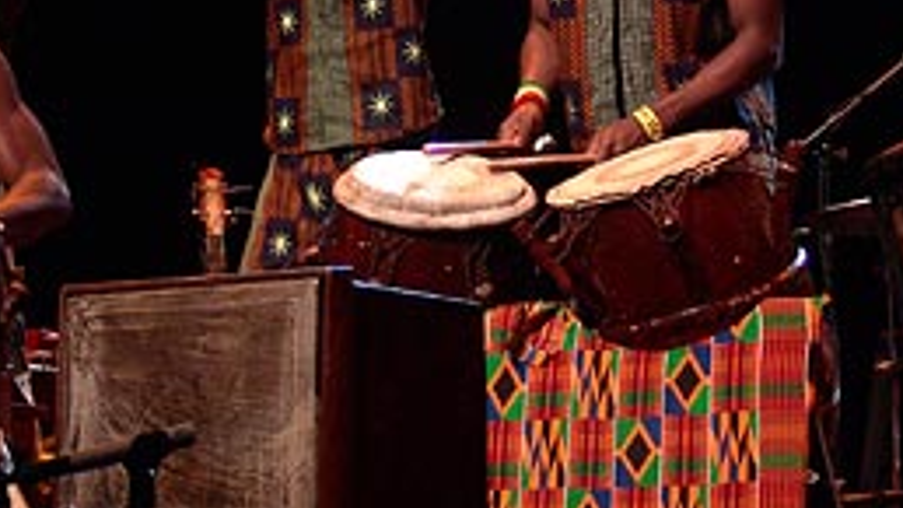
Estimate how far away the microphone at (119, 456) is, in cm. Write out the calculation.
Edge pixels: (16, 482), (197, 434)
True size across the line of sight: about 27.4 cm
Apparent size = sqrt((197 - 16)^2 + (482 - 434)^2) = 187 px
Focal length: about 2580 px
Distance from the camera = focal length * true size / apparent size = 2580 * 27.4 / 187 = 378.0 cm
